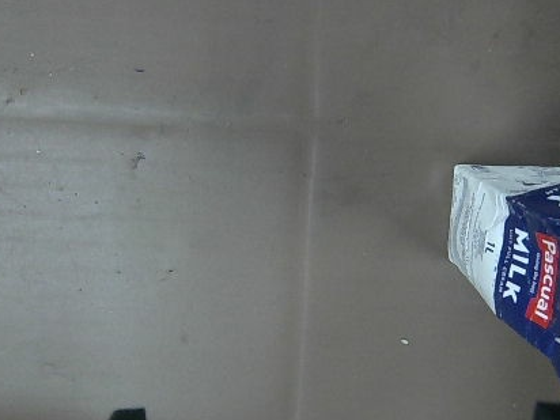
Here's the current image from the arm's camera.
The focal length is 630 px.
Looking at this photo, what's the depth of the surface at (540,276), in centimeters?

Approx. 30 cm.

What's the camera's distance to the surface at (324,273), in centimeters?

Approx. 45 cm.

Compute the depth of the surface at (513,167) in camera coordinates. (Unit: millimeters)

Approx. 420 mm.

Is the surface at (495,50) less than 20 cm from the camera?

Nope.

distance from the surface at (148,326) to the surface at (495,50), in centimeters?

Approx. 31 cm.

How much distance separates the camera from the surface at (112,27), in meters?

Approx. 0.42 m.

